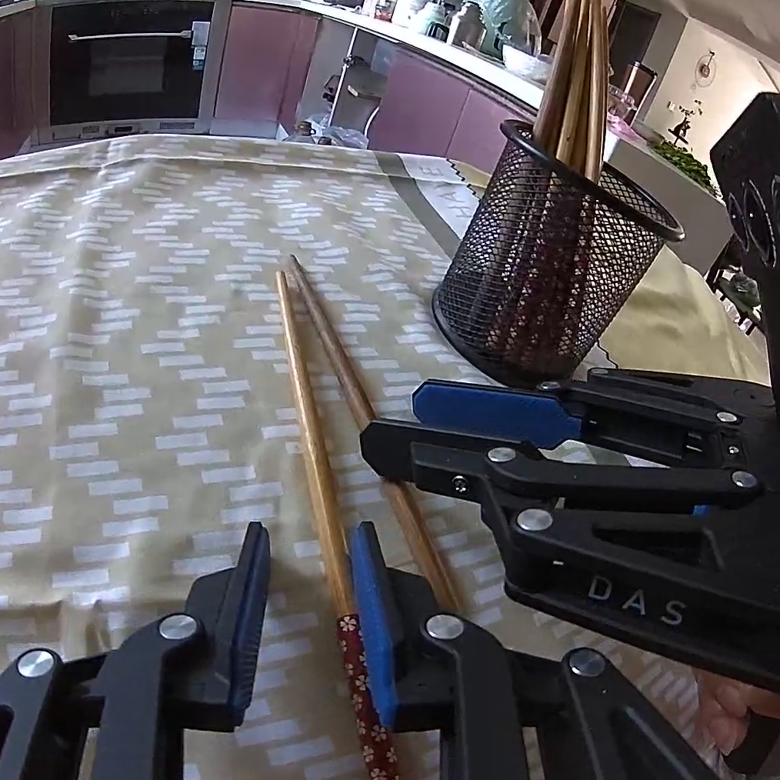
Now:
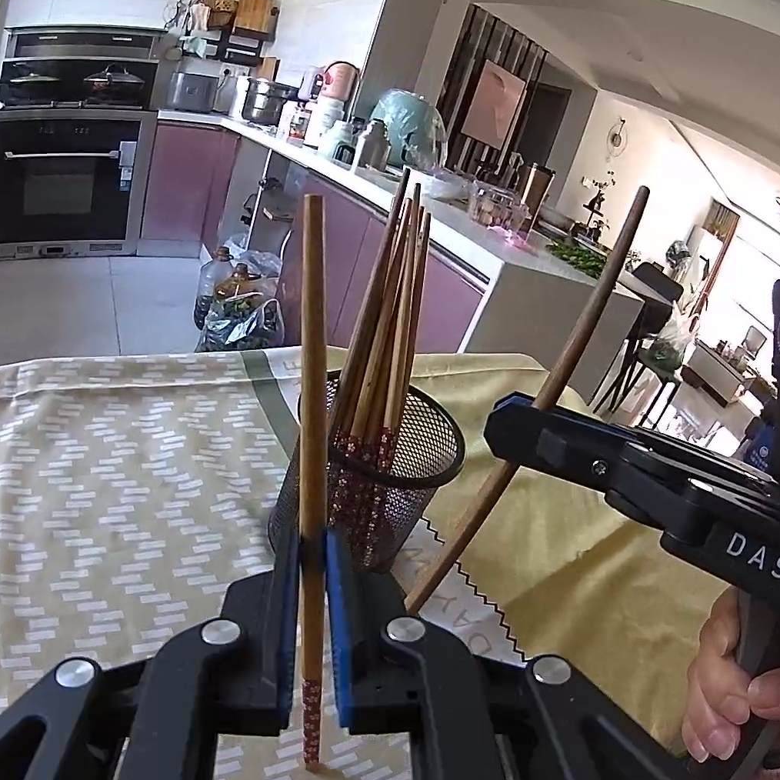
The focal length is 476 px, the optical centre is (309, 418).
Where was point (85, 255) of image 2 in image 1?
[154, 134]
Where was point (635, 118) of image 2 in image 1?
[724, 52]
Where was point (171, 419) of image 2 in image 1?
[301, 194]
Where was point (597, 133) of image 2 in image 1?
[685, 61]
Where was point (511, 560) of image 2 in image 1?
hidden
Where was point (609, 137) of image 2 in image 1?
[698, 67]
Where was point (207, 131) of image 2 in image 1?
[285, 13]
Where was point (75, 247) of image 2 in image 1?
[144, 126]
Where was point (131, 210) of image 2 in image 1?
[204, 91]
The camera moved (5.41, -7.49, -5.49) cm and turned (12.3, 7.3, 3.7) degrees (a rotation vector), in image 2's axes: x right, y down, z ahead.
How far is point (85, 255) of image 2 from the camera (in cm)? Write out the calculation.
Match in image 1: (154, 134)
Lens distortion: too large to triangulate
Estimated depth ≈ 216.9 cm
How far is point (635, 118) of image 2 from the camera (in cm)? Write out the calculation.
Match in image 1: (724, 52)
Lens distortion: too large to triangulate
Estimated depth ≈ 336.0 cm
